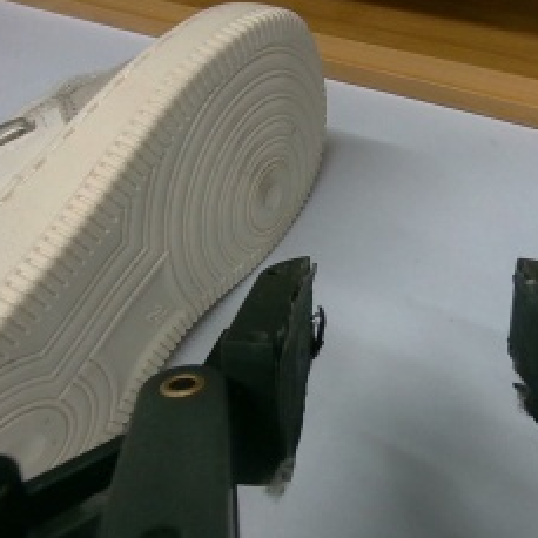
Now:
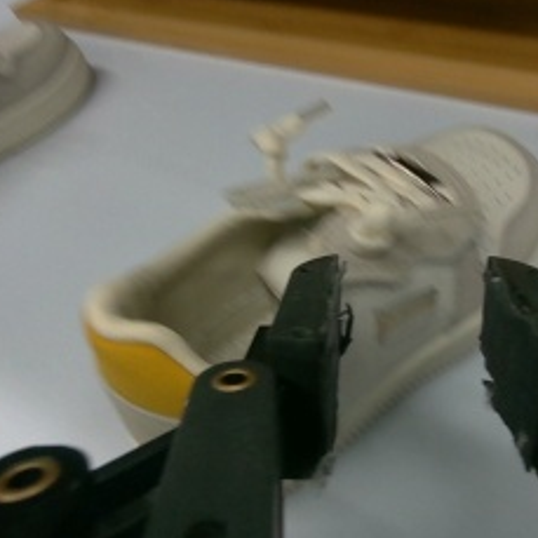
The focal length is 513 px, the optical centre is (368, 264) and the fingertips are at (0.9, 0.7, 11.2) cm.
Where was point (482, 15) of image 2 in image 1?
[442, 0]
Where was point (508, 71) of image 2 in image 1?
[463, 66]
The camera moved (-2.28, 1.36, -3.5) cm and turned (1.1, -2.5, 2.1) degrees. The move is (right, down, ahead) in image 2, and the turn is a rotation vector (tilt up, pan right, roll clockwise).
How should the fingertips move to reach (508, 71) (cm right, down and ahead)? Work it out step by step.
Match in image 1: (463, 66)
Lens distortion: small
With the camera's turn undone = (463, 66) rotated by (-1.1, 2.5, -2.1) degrees = (478, 72)
Disparity in x = 478 - 508 = -30 px
Pixels from centre = 478 - 368 = 110 px
Depth = (focal length * move right - pixels from centre * move ahead) / disparity = (513 * (-2.28) - 110 * (-3.5)) / (-30) = (-1169.64 - (-385)) / (-30) = -784.64 / (-30) = 26.2 cm
Right of the camera = (x - centre x) * depth / focal length = (508 - 368) * 26.2 / 513 = 7.2 cm
Down from the camera = (y - centre y) * depth / focal length = (71 - 264) * 26.2 / 513 = -9.9 cm
Offset = (right, down, depth) - fingertips = (7.2, -9.9, 26.2) - (0.9, 0.7, 11.2) = (6.3, -10.6, 15.0) cm
Between the fingers? no
